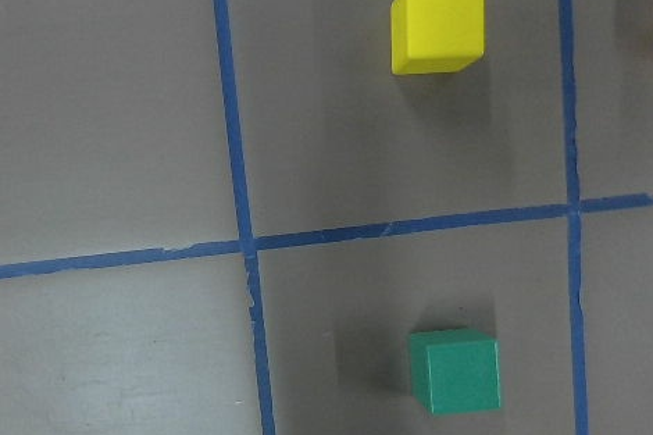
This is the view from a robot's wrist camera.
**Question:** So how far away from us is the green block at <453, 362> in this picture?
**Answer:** 440 millimetres.

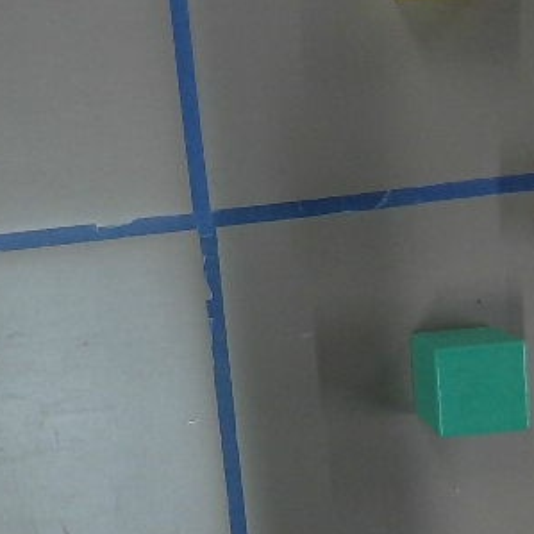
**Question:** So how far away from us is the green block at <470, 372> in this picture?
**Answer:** 440 millimetres.

